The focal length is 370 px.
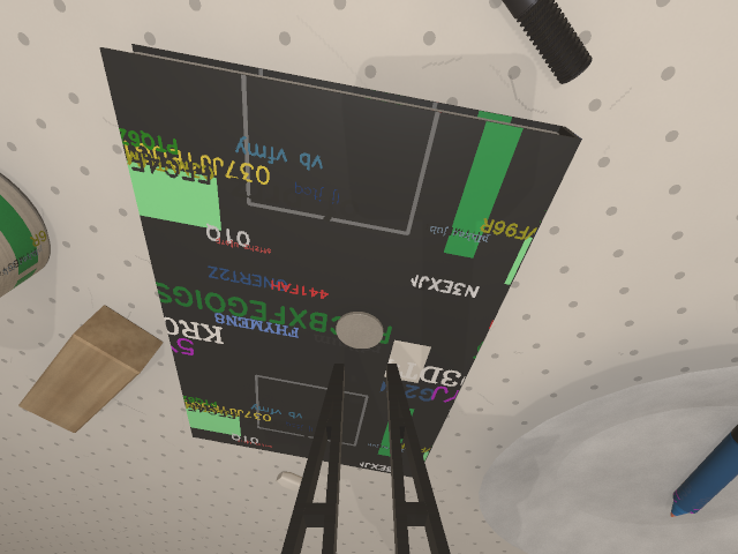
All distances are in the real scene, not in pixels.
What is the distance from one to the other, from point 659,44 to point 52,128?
21.3 cm

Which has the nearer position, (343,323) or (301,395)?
(343,323)

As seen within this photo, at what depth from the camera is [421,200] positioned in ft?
0.417

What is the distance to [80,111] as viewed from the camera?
0.138m

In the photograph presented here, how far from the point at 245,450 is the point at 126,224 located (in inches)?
7.37

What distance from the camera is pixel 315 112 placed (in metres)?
0.114

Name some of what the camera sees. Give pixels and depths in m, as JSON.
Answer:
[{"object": "coin", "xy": [359, 330], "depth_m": 0.164}, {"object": "block", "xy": [90, 369], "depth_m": 0.193}, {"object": "book", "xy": [323, 240], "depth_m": 0.141}, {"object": "marker", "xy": [708, 477], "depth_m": 0.207}, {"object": "plate", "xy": [619, 473], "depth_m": 0.232}, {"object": "plug", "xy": [290, 480], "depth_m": 0.278}]

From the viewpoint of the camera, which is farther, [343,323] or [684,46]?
[343,323]

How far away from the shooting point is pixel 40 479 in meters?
0.342

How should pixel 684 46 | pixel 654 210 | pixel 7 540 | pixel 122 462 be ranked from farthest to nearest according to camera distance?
pixel 7 540 → pixel 122 462 → pixel 654 210 → pixel 684 46

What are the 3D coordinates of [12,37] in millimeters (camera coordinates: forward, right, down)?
(126, -122, -82)

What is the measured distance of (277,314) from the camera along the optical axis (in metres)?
0.166

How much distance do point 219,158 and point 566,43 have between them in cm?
11.1

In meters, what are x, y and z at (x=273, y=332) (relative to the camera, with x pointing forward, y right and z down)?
(0.173, -0.045, 0.026)

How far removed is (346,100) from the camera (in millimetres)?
111

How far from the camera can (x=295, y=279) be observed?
153mm

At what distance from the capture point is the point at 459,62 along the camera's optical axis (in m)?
0.117

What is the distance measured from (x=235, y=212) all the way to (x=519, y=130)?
10.1cm
